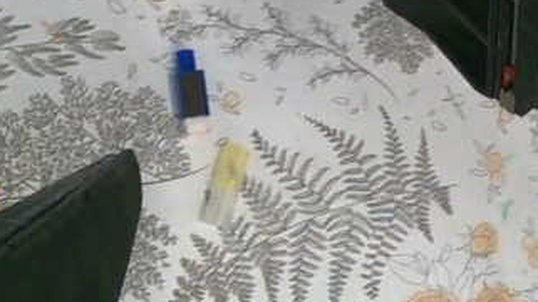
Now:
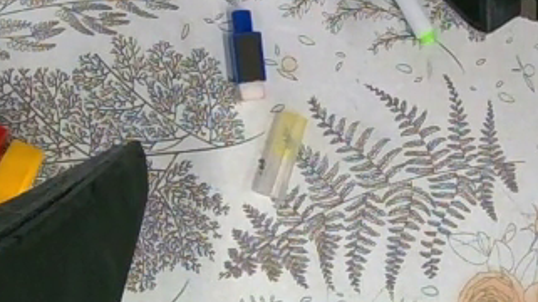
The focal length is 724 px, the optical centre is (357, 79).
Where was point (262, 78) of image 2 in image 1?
[206, 113]
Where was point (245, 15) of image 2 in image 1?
[189, 55]
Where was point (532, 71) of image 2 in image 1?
[461, 100]
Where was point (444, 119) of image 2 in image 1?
[381, 148]
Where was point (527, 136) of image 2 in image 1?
[459, 161]
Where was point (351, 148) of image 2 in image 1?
[292, 177]
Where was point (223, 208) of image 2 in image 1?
[171, 238]
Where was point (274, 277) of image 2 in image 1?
out of view
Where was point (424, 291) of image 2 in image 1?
out of view
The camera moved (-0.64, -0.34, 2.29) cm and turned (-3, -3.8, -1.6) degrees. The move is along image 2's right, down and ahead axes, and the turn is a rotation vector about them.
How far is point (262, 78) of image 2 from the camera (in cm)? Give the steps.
Same point in image 1: (206, 113)
Lens distortion: small
With the camera's turn undone = (206, 113) rotated by (3, 3.8, 1.6) degrees = (255, 71)
Parallax in x = 255 − 262 = -7 px, too small to triangulate
Depth by eye ≈ 31.9 cm
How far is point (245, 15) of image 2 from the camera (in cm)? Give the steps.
Same point in image 1: (189, 55)
Lens distortion: small
With the camera's turn undone = (189, 55) rotated by (3, 3.8, 1.6) degrees = (240, 14)
Parallax in x = 240 − 245 = -5 px, too small to triangulate
Depth by eye ≈ 32.5 cm
